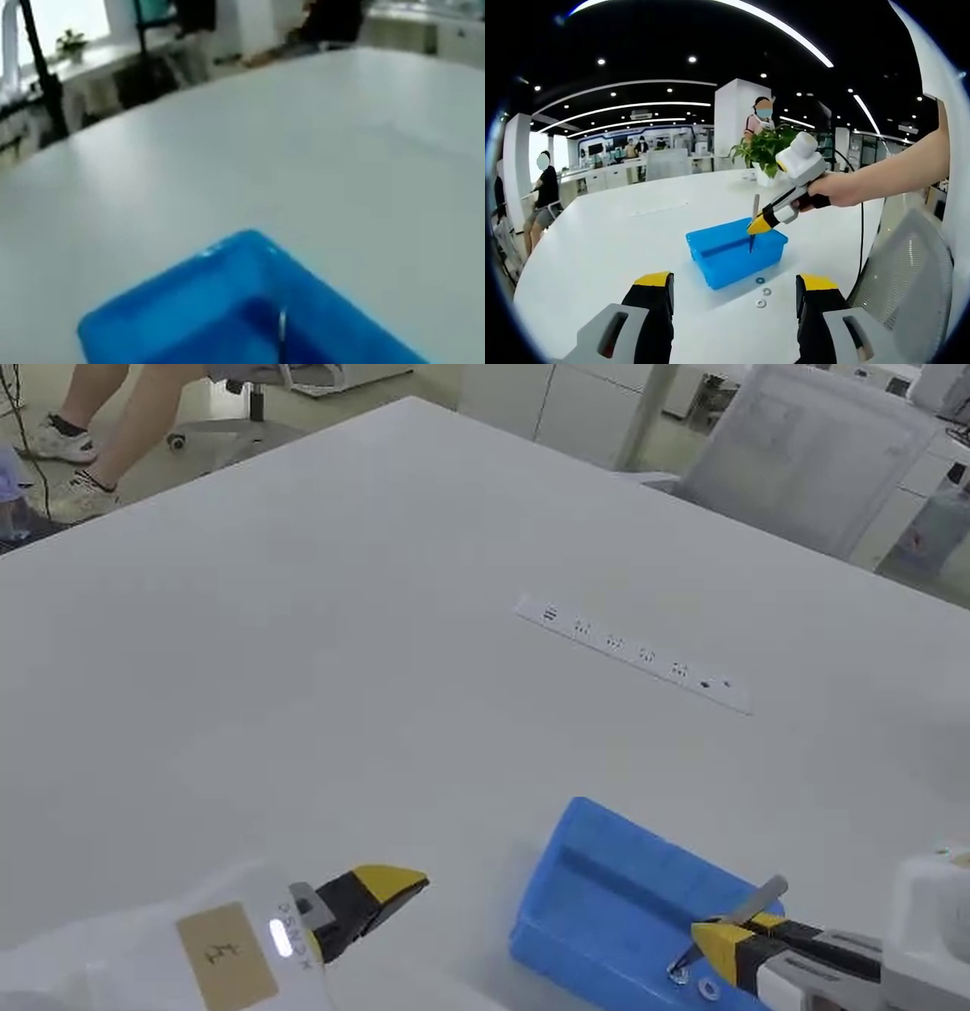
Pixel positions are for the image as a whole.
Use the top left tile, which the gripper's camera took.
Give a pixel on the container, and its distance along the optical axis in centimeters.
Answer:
[173,339], 20.6 centimeters

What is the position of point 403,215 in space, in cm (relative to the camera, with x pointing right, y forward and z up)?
(14.2, 29.2, -2.8)

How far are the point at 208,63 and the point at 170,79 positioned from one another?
0.272 metres

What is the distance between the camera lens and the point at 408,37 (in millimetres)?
2708

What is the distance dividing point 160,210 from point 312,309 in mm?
219

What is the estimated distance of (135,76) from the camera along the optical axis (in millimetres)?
2276

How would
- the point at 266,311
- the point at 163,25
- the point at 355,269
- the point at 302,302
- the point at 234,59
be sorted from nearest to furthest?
the point at 302,302, the point at 266,311, the point at 355,269, the point at 163,25, the point at 234,59

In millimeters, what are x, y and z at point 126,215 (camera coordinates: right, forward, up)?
(-122, 360, -33)

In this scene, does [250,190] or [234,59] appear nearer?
[250,190]

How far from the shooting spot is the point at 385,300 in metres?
0.216

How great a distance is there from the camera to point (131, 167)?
46.7cm

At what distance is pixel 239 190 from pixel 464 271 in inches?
8.98

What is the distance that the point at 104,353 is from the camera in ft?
0.571

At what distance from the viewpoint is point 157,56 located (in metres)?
2.003

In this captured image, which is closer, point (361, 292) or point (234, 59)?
point (361, 292)

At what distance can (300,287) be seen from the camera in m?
0.183

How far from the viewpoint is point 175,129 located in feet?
1.840

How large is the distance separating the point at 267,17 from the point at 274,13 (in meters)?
0.077
